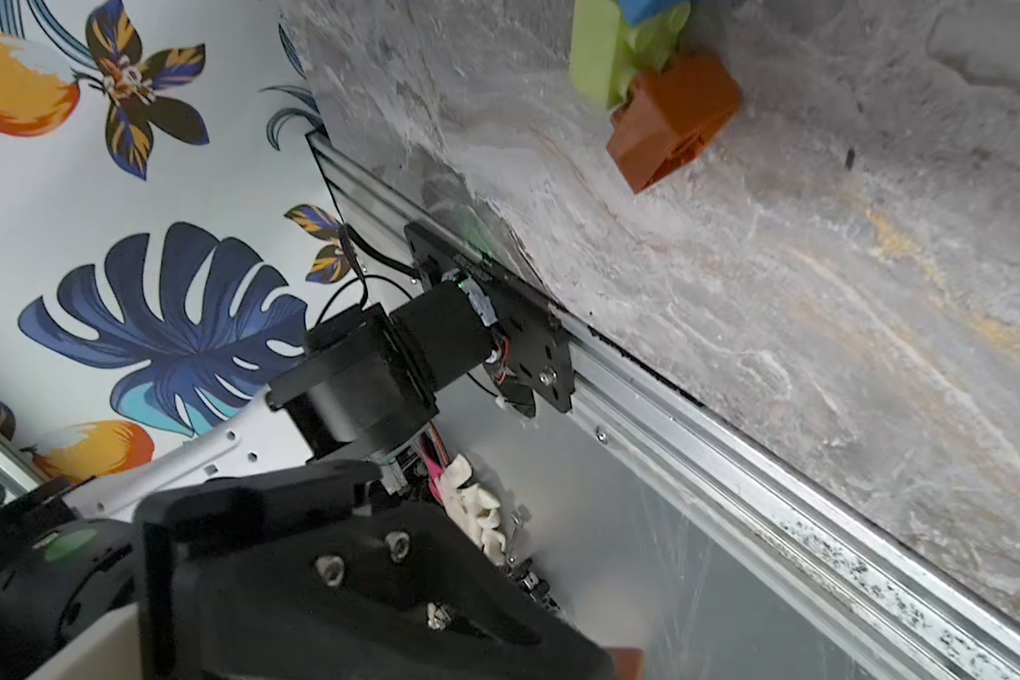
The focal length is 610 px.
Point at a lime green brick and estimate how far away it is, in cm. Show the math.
Location: (617, 49)
Opposite edges: (572, 32), (665, 62)
Span in the image = √((665 - 572)² + (62 - 32)²) = 98 px
True span ≈ 3.1 cm
Depth = focal length · true span / span in the image = 610 · 3.1 / 98 = 19.3 cm
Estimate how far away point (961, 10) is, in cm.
13.8
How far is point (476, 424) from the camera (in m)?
0.65
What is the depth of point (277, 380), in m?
0.38
